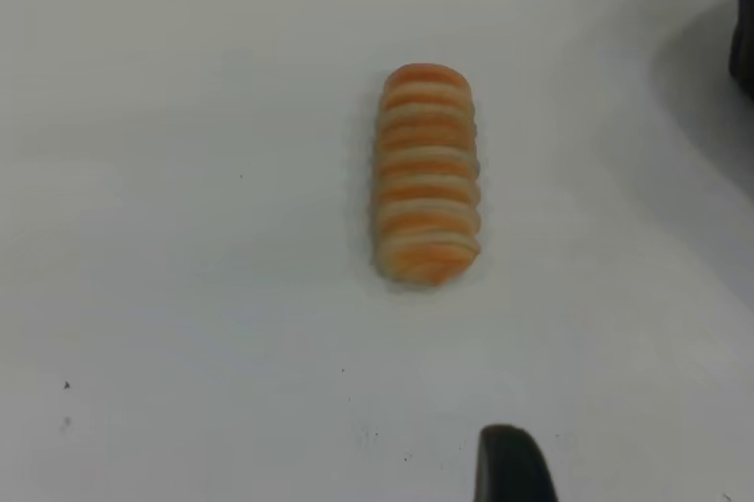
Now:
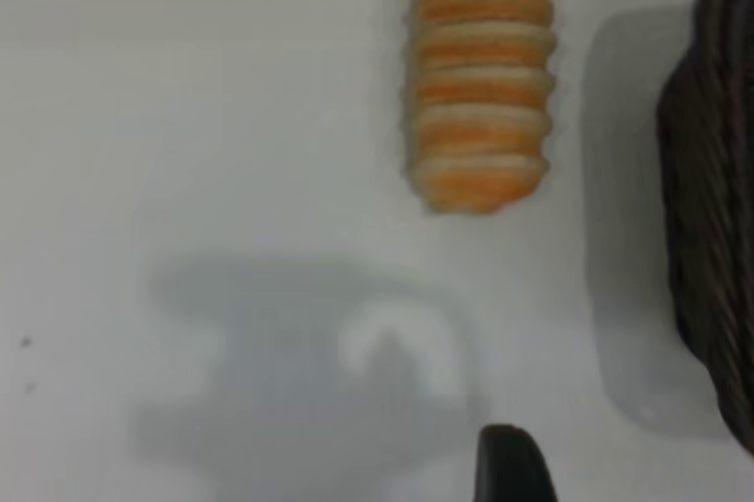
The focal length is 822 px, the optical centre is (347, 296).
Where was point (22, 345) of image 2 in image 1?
[58, 390]
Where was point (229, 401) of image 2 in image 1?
[228, 436]
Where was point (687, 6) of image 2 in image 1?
[576, 152]
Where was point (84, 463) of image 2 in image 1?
[101, 488]
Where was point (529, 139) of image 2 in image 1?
[464, 224]
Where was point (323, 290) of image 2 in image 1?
[308, 347]
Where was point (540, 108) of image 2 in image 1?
[471, 206]
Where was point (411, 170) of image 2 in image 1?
[375, 256]
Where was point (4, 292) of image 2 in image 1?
[49, 349]
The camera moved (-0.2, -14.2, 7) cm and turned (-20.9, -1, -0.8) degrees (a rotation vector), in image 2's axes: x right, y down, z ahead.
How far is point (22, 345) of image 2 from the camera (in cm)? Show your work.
In image 1: (58, 390)
Lens distortion: small
Without the rotation = (58, 390) rotated by (20.9, 1, 0.8) degrees = (68, 82)
Shift in y = 82 - 345 = -263 px
Pixels from centre = 82 - 296 = -214 px
Depth = (focal length * move down - pixels from centre * move ahead) / shift = (822 * (-14.2) - (-214) * 7) / (-263) = (-11672.4 - (-1498)) / (-263) = -10174.4 / (-263) = 38.7 cm
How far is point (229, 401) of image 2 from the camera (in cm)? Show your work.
In image 1: (228, 436)
Lens distortion: small
Without the rotation = (228, 436) rotated by (20.9, 1, 0.8) degrees = (242, 131)
Shift in y = 131 - 401 = -270 px
Pixels from centre = 131 - 296 = -165 px
Depth = (focal length * move down - pixels from centre * move ahead) / shift = (822 * (-14.2) - (-165) * 7) / (-270) = (-11672.4 - (-1155)) / (-270) = -10517.4 / (-270) = 39.0 cm
